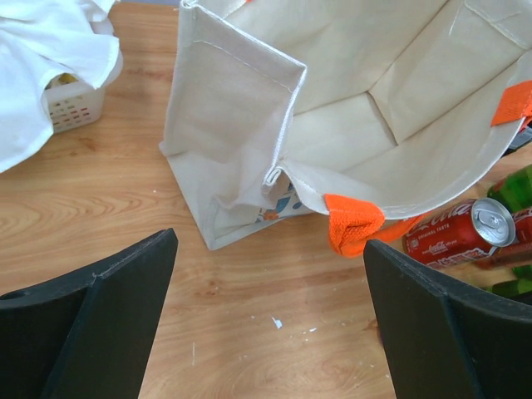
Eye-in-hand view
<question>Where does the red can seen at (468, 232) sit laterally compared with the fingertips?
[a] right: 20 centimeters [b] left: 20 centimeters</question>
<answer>a</answer>
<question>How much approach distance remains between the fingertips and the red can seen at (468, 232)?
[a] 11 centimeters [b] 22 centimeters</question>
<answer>a</answer>
